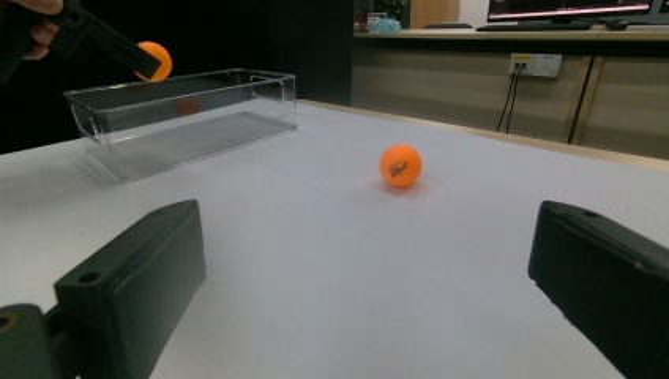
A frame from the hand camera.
From the viewpoint of this photo, the orange ball seen at (399, 163) is 0.312 m away.
From the image, the width of the orange ball seen at (399, 163) is estimated at 0.039 m.
